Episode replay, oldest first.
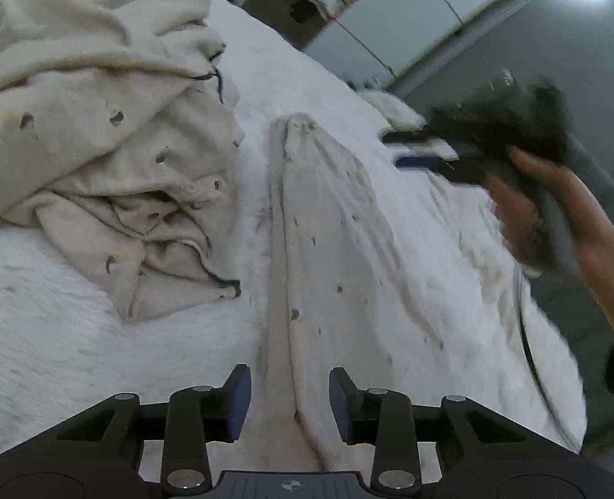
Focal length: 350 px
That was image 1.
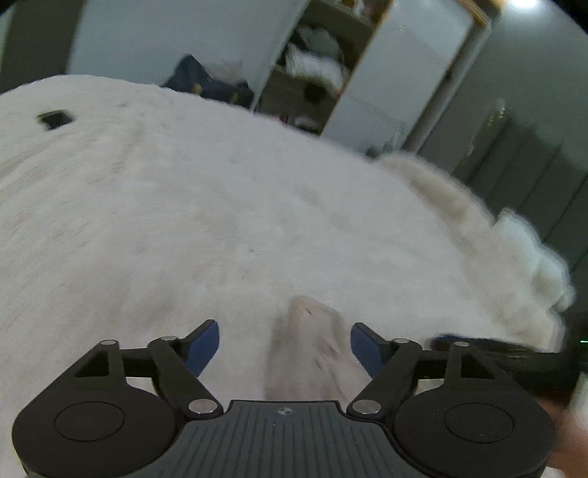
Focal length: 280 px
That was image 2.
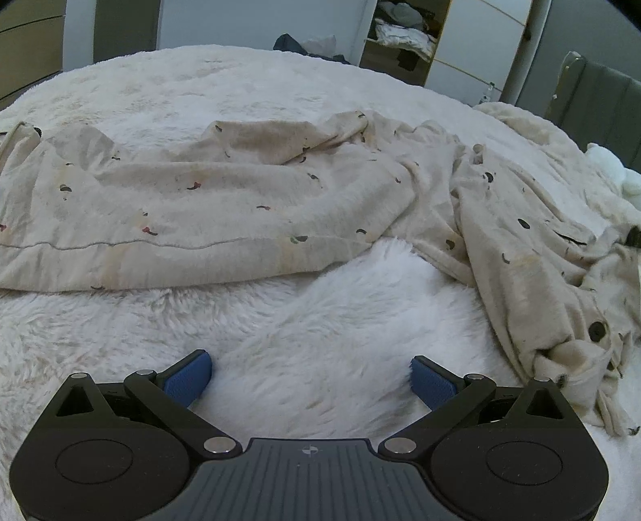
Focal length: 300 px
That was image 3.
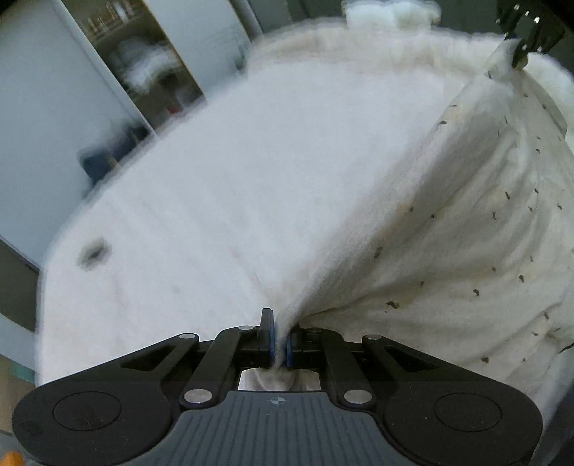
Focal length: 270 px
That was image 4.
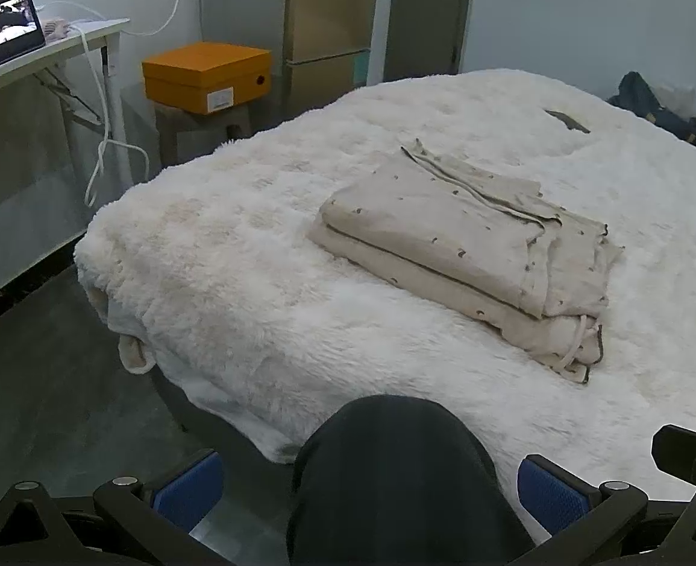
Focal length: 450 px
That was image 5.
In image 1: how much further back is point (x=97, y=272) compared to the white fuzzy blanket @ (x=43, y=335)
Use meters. 0.03
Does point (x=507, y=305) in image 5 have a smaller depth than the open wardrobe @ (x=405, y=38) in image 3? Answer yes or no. Yes
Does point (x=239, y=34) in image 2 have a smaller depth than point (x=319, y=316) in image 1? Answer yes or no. No
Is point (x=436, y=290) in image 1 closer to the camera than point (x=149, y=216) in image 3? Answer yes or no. No
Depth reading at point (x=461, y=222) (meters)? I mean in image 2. 0.79
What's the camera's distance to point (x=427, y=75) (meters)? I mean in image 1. 1.96
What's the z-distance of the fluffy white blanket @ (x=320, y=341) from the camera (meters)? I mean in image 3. 0.17
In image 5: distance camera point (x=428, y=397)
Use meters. 0.33
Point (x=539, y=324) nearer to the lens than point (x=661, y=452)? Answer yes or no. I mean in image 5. No
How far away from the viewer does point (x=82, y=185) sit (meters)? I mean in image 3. 0.18
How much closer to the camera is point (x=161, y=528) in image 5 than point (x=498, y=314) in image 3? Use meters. 0.12
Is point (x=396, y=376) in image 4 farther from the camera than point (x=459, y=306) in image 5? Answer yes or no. No
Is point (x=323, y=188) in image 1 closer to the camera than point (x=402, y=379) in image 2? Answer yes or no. No
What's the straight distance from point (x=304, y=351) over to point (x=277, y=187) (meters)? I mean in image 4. 0.36
